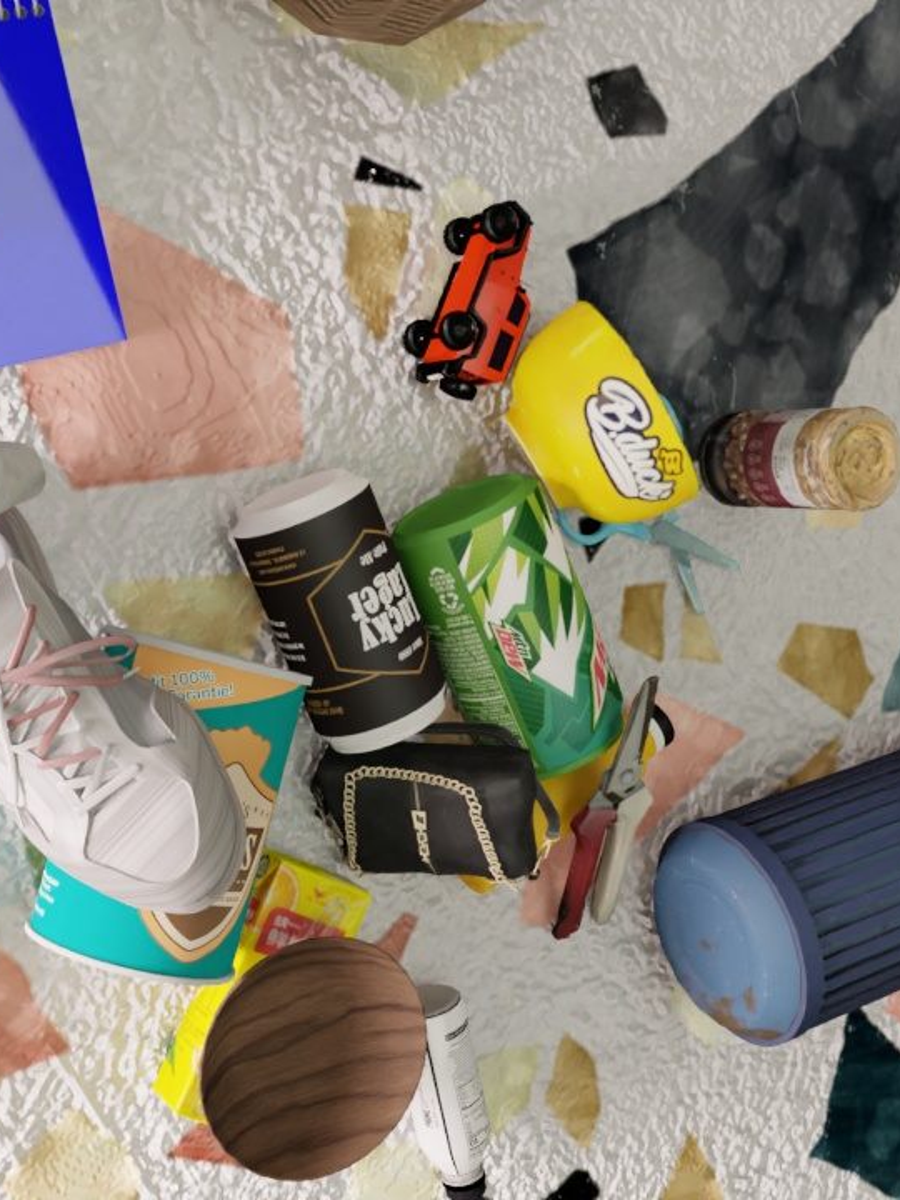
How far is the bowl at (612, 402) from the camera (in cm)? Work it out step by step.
Endpoints: (543, 326), (661, 516)
Physical size ≈ 11.6 cm
Size in pixels = √((661 − 543)² + (516 − 326)²) = 224 px
Focal length ≈ 1530 px
Distance = focal length × physical size / size in pixels = 1530 × 11.6 / 224 = 79.2 cm
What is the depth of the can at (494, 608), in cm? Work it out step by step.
Endpoints: (457, 486), (568, 773)
Physical size ≈ 15.9 cm
Size in pixels = √((568 − 457)² + (773 − 486)²) = 308 px
Distance = focal length × physical size / size in pixels = 1530 × 15.9 / 308 = 79.0 cm
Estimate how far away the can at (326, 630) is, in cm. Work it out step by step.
Endpoints: (290, 482), (393, 744)
Physical size ≈ 13.9 cm
Size in pixels = √((393 − 290)² + (744 − 482)²) = 282 px
Distance = focal length × physical size / size in pixels = 1530 × 13.9 / 282 = 75.4 cm
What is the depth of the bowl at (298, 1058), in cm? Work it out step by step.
Endpoints: (312, 937), (312, 1179)
Physical size ≈ 11.7 cm
Size in pixels = 1179 − 937 = 242 px
Distance = focal length × physical size / size in pixels = 1530 × 11.7 / 242 = 74.0 cm
